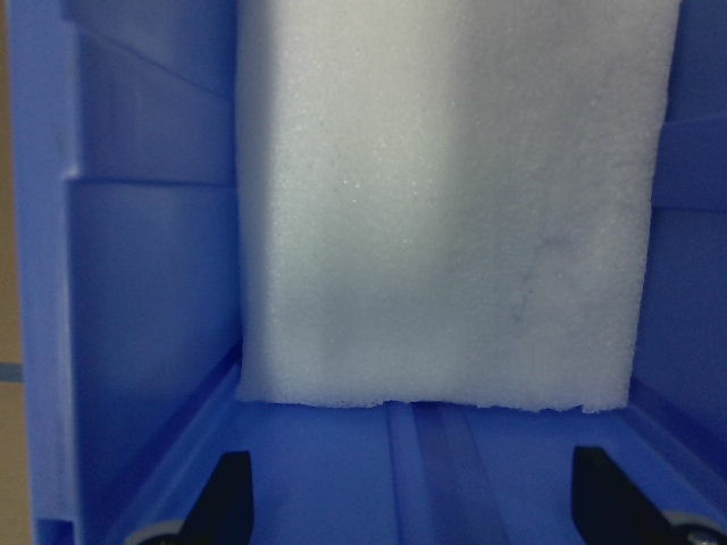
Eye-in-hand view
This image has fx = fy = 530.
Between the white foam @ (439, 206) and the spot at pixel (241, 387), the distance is 11.2 cm.
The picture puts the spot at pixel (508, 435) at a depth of 20.9 cm.
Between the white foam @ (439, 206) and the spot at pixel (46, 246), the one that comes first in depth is the spot at pixel (46, 246).
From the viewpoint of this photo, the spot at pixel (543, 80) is 20.4 cm away.
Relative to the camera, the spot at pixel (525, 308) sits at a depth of 21.8 cm.
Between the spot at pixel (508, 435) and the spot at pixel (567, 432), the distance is 2.5 cm.
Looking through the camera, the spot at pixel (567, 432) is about 21.3 cm away.
